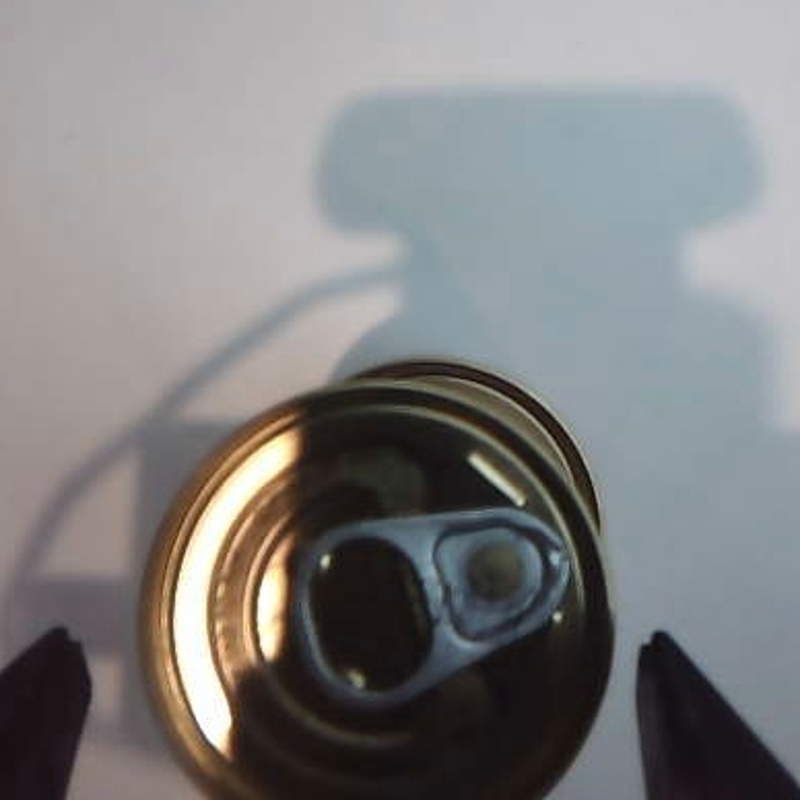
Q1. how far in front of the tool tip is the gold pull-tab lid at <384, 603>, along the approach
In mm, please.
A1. 11 millimetres.

